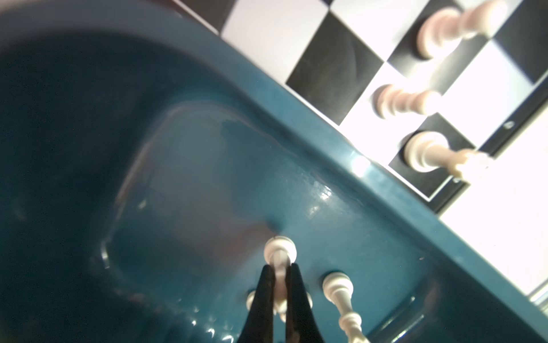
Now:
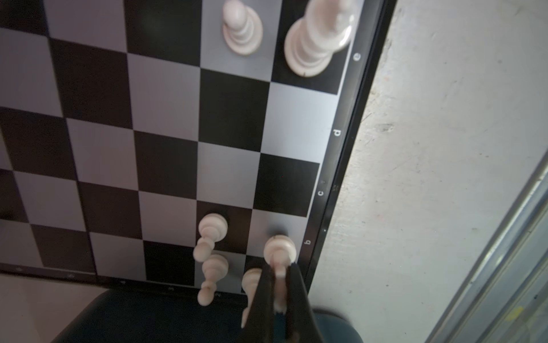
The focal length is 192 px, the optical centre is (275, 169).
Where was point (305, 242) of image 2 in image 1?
[507, 123]
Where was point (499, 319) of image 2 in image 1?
out of view
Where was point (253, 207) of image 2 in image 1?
[493, 38]
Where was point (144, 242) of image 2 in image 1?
[327, 14]
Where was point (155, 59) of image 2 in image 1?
out of view
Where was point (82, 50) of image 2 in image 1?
out of view
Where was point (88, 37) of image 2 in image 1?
out of view
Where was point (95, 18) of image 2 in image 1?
out of view
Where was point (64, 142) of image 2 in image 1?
out of view
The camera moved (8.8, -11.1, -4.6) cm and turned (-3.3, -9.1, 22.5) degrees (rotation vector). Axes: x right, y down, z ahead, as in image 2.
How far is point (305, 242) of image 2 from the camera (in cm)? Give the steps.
Match in image 1: (507, 123)
Lens distortion: small
Corrected for the turn = (507, 123) rotated by (3.3, 9.1, -22.5) degrees = (558, -19)
Parallax in y = -19 − 242 = -261 px
Pixels from centre = -19 − 169 = -188 px
Depth = (focal length × move down − pixels from centre × move ahead) / parallax = (192 × (-11.1) − (-188) × (-4.6)) / (-261) = (-2131.2 − 864.8) / (-261) = -2996 / (-261) = 11.5 cm
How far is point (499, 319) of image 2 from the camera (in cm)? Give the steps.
Match in image 1: out of view, so can't triangulate
Depth ≈ 16.7 cm
